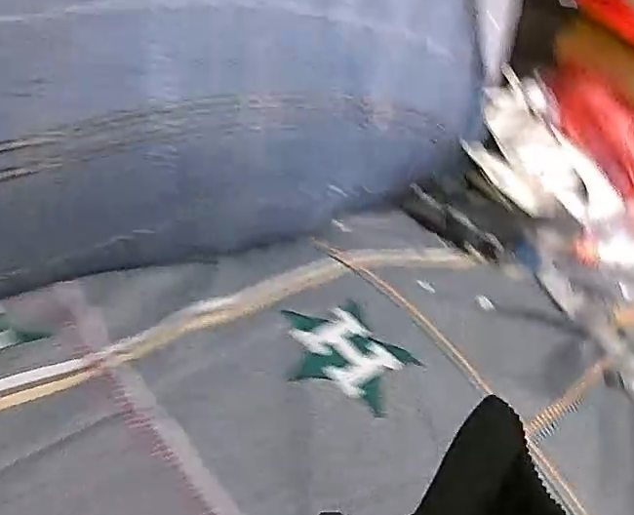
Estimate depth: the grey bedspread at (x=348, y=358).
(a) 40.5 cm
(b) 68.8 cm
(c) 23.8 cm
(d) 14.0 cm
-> (a) 40.5 cm
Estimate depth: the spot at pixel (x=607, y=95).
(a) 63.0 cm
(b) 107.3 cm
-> (a) 63.0 cm
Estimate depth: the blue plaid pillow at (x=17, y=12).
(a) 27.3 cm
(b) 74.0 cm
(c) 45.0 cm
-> (a) 27.3 cm
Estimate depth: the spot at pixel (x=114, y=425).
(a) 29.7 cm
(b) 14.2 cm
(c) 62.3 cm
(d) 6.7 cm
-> (a) 29.7 cm
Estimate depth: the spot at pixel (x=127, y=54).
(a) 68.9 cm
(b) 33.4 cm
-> (b) 33.4 cm
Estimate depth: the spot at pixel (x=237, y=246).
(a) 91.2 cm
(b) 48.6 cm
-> (b) 48.6 cm
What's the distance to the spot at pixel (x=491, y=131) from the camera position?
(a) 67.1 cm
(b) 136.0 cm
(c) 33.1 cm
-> (a) 67.1 cm
